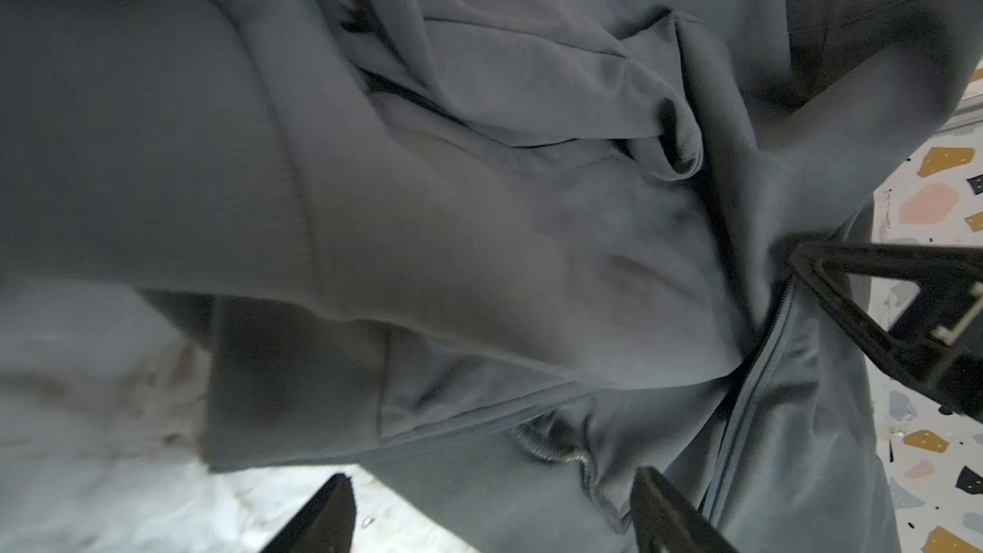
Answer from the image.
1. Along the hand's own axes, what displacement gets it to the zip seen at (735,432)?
14.3 centimeters right; 8.2 centimeters down; 9.5 centimeters forward.
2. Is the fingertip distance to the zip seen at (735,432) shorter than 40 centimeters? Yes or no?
Yes.
